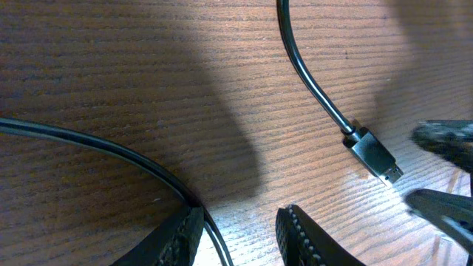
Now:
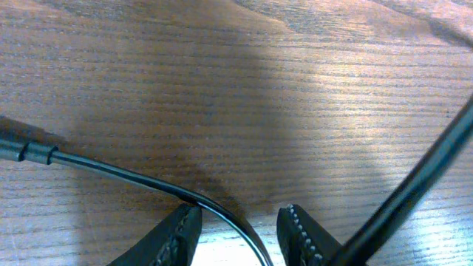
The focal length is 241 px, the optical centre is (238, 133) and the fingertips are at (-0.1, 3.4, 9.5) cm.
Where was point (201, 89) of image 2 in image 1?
[38, 46]
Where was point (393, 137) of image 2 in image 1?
[295, 84]
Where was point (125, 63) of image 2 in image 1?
out of view
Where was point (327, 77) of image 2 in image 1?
[209, 23]
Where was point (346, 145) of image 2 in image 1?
[245, 99]
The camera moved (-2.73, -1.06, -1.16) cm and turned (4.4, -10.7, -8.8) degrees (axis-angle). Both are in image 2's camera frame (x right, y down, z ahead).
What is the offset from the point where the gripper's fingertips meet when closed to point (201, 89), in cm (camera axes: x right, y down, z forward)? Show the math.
Same point in image 1: (38, 46)
Lens distortion: small
With the camera's turn undone = (38, 46) rotated by (-4.4, 10.7, 8.8) degrees = (120, 53)
Disparity in x = 120 - 201 = -81 px
Pixels from centre = 120 - 238 = -118 px
Depth = (focal length * move right - pixels from centre * move ahead) / disparity = (241 * (-2.73) - (-118) * (-1.16)) / (-81) = (-657.93 - 136.88) / (-81) = -794.81 / (-81) = 9.8 cm
Right of the camera = (x - centre x) * depth / focal length = (201 - 238) * 9.8 / 241 = -1.5 cm
Down from the camera = (y - centre y) * depth / focal length = (89 - 133) * 9.8 / 241 = -1.8 cm
Offset = (right, down, depth) - fingertips = (-1.5, -1.8, 9.8) - (-0.1, 3.4, 9.5) = (-1.4, -5.2, 0.3) cm
Would the fingertips close on that exact spot? no
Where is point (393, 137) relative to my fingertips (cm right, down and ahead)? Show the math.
Same point in image 1: (295, 84)
Lens distortion: small
With the camera's turn undone = (295, 84) rotated by (-4.4, 10.7, 8.8) degrees = (350, 114)
Disparity in x = 350 - 393 = -43 px
Pixels from centre = 350 - 238 = 112 px
Depth = (focal length * move right - pixels from centre * move ahead) / disparity = (241 * (-2.73) - 112 * (-1.16)) / (-43) = (-657.93 - (-129.92)) / (-43) = -528.01 / (-43) = 12.3 cm
Right of the camera = (x - centre x) * depth / focal length = (393 - 238) * 12.3 / 241 = 7.9 cm
Down from the camera = (y - centre y) * depth / focal length = (137 - 133) * 12.3 / 241 = 0.2 cm
Offset = (right, down, depth) - fingertips = (7.9, 0.2, 12.3) - (-0.1, 3.4, 9.5) = (8.0, -3.2, 2.8) cm
Would the fingertips close on that exact spot? no
